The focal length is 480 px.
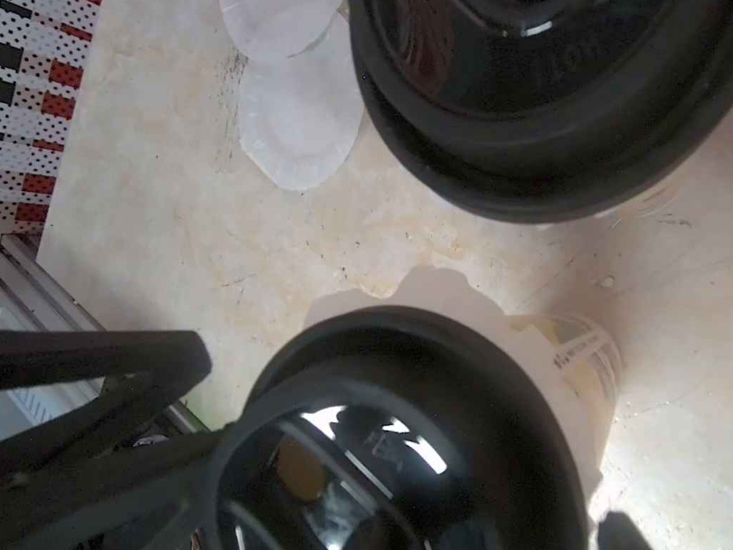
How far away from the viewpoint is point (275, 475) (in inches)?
4.39

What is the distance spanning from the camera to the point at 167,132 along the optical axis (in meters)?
0.446

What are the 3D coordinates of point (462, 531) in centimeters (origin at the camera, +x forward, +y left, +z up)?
(8.5, -1.8, -4.4)

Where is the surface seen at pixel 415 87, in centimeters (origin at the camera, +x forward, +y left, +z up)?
(9.2, -1.0, 3.3)

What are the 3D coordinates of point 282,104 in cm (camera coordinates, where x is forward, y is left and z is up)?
(37.0, 5.4, 11.3)

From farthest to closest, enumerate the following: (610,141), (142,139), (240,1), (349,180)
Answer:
(142,139) → (240,1) → (349,180) → (610,141)

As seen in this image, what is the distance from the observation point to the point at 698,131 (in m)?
0.073

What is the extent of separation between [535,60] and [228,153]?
0.354 meters

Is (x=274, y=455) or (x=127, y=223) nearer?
(x=274, y=455)

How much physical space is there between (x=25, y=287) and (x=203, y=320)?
245 mm

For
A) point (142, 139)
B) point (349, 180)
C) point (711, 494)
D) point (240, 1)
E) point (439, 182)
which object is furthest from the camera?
point (142, 139)

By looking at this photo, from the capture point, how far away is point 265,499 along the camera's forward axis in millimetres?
111

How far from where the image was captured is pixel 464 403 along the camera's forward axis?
0.088 meters

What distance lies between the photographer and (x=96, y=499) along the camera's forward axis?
0.108 meters

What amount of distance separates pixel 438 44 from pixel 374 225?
236 mm

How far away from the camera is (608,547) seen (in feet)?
0.250

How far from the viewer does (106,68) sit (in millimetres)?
491

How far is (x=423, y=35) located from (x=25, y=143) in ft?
1.906

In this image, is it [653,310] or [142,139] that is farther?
[142,139]

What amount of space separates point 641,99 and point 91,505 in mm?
123

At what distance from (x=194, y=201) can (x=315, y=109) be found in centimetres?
13.5

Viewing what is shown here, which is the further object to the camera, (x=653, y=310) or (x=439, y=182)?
(x=653, y=310)

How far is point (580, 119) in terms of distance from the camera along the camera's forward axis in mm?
74
